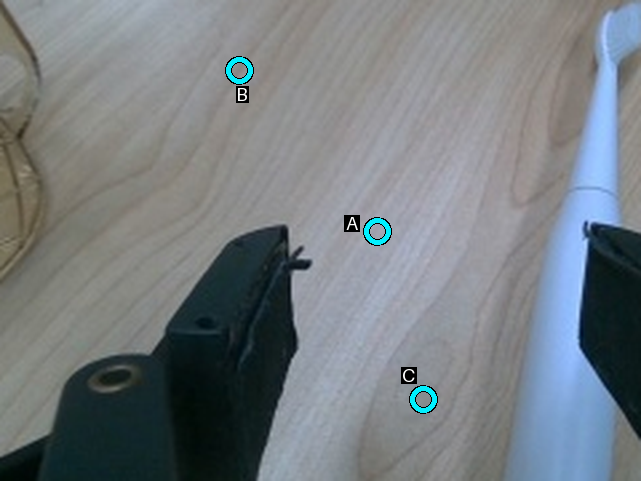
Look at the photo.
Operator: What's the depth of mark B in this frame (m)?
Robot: 0.226 meters
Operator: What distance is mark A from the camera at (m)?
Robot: 0.190 meters
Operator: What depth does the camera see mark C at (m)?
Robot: 0.165 meters
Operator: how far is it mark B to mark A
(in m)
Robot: 0.087 meters
